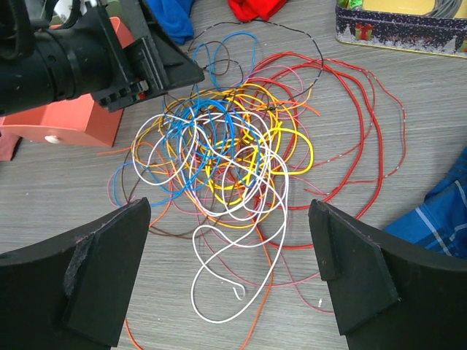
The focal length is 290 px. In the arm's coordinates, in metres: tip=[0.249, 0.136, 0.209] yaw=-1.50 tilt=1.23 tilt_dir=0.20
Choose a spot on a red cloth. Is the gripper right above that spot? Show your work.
Red cloth: at (244, 14)
Where the gripper would land: (290, 244)
Error right in the picture ≈ -0.046 m
Error up in the picture ≈ 0.334 m
Picture right, in the arm's axes = (cos(yaw), sin(yaw)) = (cos(-1.50), sin(-1.50)) = (0.071, -0.997)
Picture up, in the arm's axes = (-sin(yaw), cos(yaw)) = (0.997, 0.071)
Move = error right * picture right + error up * picture up = -0.046 * (0.071, -0.997) + 0.334 * (0.997, 0.071) = (0.330, 0.070) m
Goal = tip + move = (0.249, 0.136) + (0.330, 0.070) = (0.579, 0.206) m
Distance to move = sqrt(0.330^2 + 0.070^2) = 0.337 m
Lined up (within 0.02 m)? 0.337 >= 0.02, so no
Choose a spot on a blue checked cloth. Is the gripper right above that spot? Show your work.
Blue checked cloth: at (435, 226)
Where the gripper would land: (290, 244)
Error right in the picture ≈ 0.135 m
Error up in the picture ≈ 0.009 m
Picture right, in the arm's axes = (cos(yaw), sin(yaw)) = (cos(-1.50), sin(-1.50)) = (0.071, -0.997)
Picture up, in the arm's axes = (-sin(yaw), cos(yaw)) = (0.997, 0.071)
Move = error right * picture right + error up * picture up = 0.135 * (0.071, -0.997) + 0.009 * (0.997, 0.071) = (0.019, -0.134) m
Goal = tip + move = (0.249, 0.136) + (0.019, -0.134) = (0.268, 0.002) m
Distance to move = sqrt(0.019^2 + (-0.134)^2) = 0.135 m
Lined up (within 0.02 m)? 0.135 >= 0.02, so no
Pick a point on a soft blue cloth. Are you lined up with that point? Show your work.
Soft blue cloth: at (171, 12)
Where the gripper would land: (290, 244)
Error right in the picture ≈ -0.153 m
Error up in the picture ≈ 0.344 m
Picture right, in the arm's axes = (cos(yaw), sin(yaw)) = (cos(-1.50), sin(-1.50)) = (0.071, -0.997)
Picture up, in the arm's axes = (-sin(yaw), cos(yaw)) = (0.997, 0.071)
Move = error right * picture right + error up * picture up = -0.153 * (0.071, -0.997) + 0.344 * (0.997, 0.071) = (0.332, 0.177) m
Goal = tip + move = (0.249, 0.136) + (0.332, 0.177) = (0.581, 0.313) m
Distance to move = sqrt(0.332^2 + 0.177^2) = 0.376 m
Lined up (within 0.02 m)? 0.376 >= 0.02, so no
